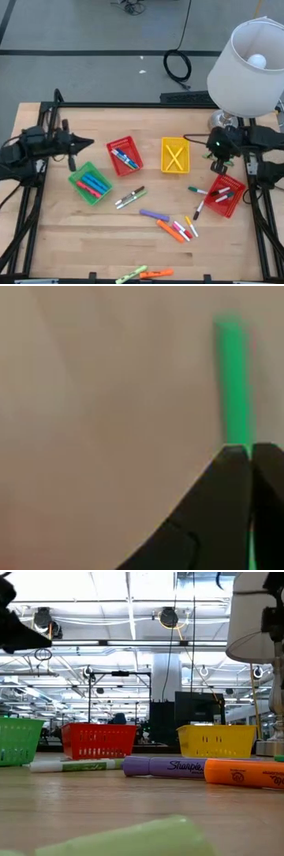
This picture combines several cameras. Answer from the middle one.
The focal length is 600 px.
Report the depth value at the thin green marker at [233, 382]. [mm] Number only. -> 209
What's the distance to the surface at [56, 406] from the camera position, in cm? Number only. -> 21.0
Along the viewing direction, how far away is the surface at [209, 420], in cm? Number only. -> 21.3
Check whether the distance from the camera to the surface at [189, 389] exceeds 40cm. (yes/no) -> no
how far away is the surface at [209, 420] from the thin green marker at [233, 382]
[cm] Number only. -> 1.6
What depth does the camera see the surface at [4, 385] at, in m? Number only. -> 0.209
